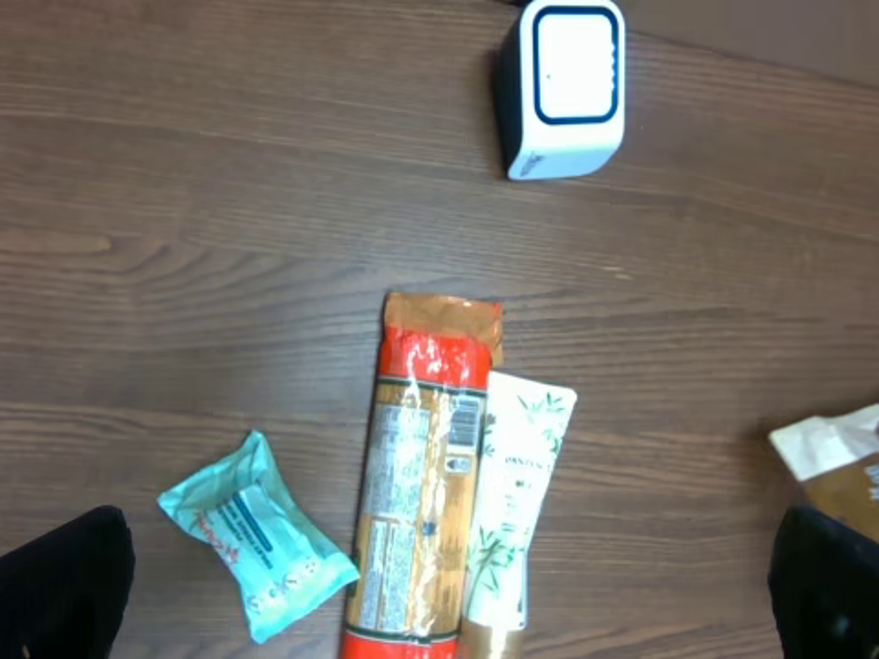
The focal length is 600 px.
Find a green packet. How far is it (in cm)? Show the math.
Position in the image: (233, 506)
Endpoints: (209, 468), (310, 612)
Span in the image = √((310 − 209)² + (612 − 468)²) = 176 px
Actual span ≈ 12.5 cm
Depth = focal length × actual span ÷ span in the image = 600 × 12.5 ÷ 176 = 42.6 cm
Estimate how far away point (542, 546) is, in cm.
49.1
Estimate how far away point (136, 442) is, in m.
0.428
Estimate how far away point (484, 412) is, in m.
0.470
